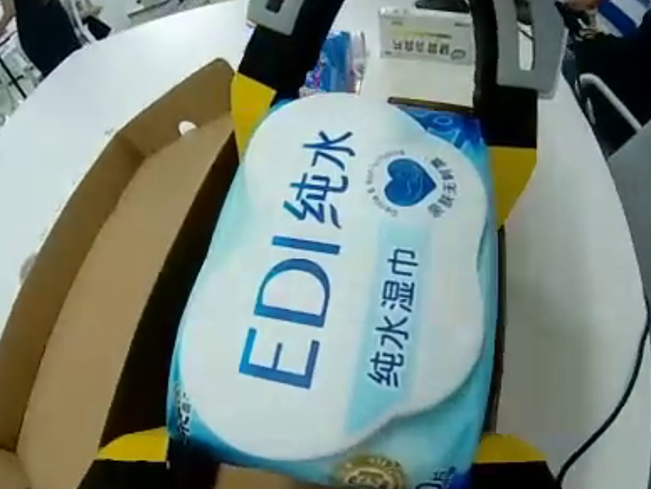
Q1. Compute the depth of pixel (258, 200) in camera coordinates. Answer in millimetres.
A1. 94 mm

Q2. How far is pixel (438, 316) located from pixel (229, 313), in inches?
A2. 1.9 in

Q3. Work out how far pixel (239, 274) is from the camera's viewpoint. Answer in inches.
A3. 3.3 in

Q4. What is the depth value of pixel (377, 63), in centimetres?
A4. 39.4 cm

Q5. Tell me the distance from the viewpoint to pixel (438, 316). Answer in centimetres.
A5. 7.8 cm

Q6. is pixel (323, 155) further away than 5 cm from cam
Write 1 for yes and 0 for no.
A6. 1

